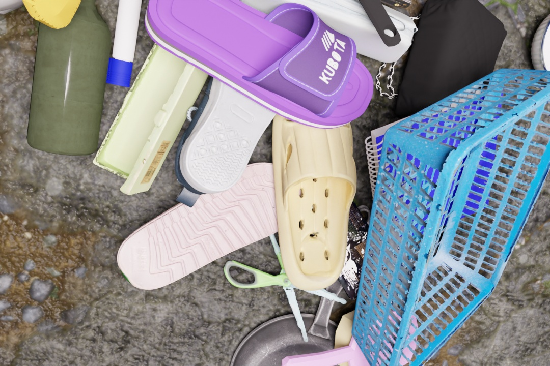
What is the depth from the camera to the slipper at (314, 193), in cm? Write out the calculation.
Edge pixels: (309, 126), (322, 288)
Physical size across the line of sight ≈ 20.0 cm
Apparent size = √((322 - 309)² + (288 - 126)²) = 163 px
Focal length ≈ 470 px
Depth = focal length · physical size / apparent size = 470 · 20.0 / 163 = 57.7 cm
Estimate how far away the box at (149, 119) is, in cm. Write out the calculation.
Edge pixels: (186, 63), (120, 190)
Physical size across the line of sight ≈ 16.9 cm
Apparent size = √((186 - 120)² + (190 - 63)²) = 143 px
Depth = focal length · physical size / apparent size = 470 · 16.9 / 143 = 55.5 cm
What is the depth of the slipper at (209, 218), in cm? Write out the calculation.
Edge pixels: (122, 273), (274, 189)
Physical size across the line of sight ≈ 21.9 cm
Apparent size = √((274 - 122)² + (273 - 189)²) = 174 px
Depth = focal length · physical size / apparent size = 470 · 21.9 / 174 = 59.2 cm
